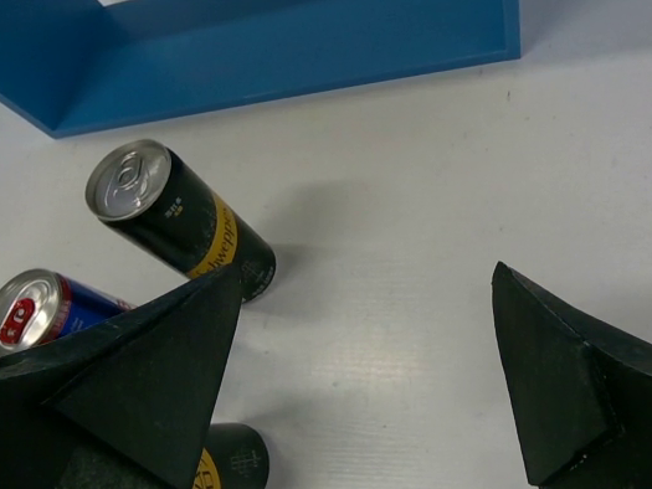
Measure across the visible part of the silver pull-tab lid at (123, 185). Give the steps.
Real size ≈ 5.3 cm
Endpoints: (95, 214), (163, 145)
Size in the image = sqrt((163 - 95)^2 + (214 - 145)^2) = 97 px
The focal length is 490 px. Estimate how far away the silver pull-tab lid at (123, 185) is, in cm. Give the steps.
Depth = focal length * real size / size in the image = 490 * 5.3 / 97 = 26.8 cm
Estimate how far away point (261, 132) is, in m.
0.46
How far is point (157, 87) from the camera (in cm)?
51.6
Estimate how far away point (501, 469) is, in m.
0.29
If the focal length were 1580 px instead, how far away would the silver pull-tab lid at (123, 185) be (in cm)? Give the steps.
Depth = focal length * real size / size in the image = 1580 * 5.3 / 97 = 86.3 cm
